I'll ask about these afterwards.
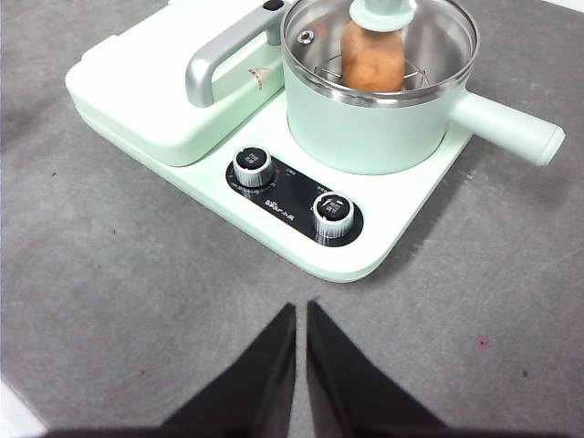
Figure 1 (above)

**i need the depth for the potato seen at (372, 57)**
About 33.1 cm

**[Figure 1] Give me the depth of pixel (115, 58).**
About 40.7 cm

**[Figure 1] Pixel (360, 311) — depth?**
About 35.4 cm

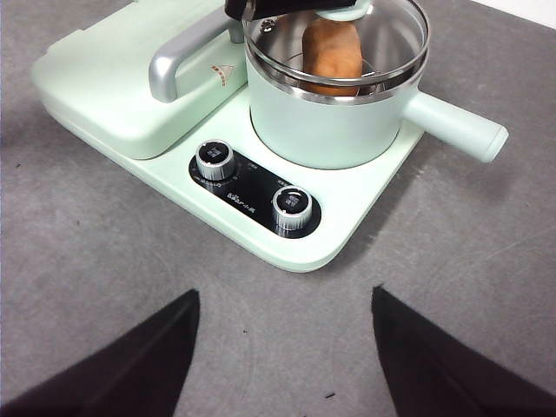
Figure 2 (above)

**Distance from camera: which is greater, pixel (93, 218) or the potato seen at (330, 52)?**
Pixel (93, 218)

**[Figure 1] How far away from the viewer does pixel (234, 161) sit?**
About 34.9 cm

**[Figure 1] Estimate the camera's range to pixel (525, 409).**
About 31.0 cm

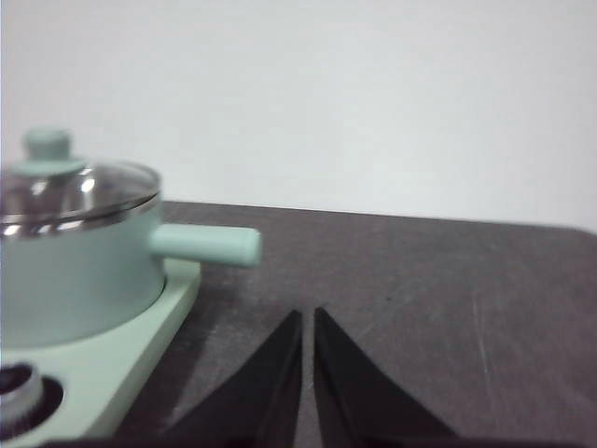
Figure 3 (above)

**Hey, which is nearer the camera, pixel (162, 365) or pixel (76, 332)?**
Pixel (76, 332)

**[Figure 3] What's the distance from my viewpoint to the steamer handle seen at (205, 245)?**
About 31.7 cm

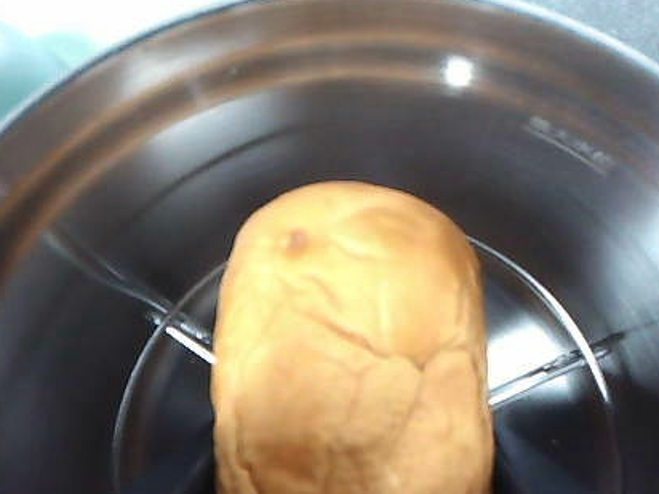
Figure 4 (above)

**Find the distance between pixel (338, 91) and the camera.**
About 12.2 cm

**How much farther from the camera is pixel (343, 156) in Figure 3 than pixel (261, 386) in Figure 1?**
63.6 cm

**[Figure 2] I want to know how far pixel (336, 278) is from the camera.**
About 36.4 cm

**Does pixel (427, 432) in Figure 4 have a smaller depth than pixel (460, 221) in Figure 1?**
Yes

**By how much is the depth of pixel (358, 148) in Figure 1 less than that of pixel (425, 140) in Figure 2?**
12.4 cm

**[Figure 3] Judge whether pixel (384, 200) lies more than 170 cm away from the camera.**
No

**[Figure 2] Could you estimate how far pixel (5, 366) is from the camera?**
About 31.5 cm

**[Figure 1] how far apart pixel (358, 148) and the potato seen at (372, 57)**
About 7.3 cm

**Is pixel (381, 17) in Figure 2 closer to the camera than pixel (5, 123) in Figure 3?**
Yes

